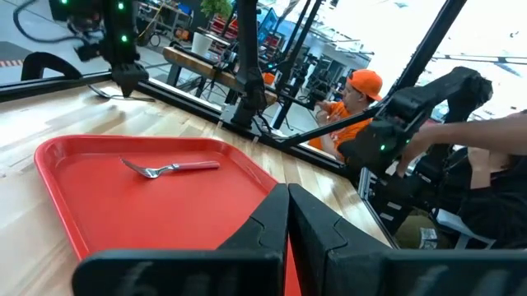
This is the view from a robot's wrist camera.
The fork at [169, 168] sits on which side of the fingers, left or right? left
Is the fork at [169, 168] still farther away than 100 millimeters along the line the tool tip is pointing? Yes.
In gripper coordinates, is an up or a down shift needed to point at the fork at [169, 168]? Down.
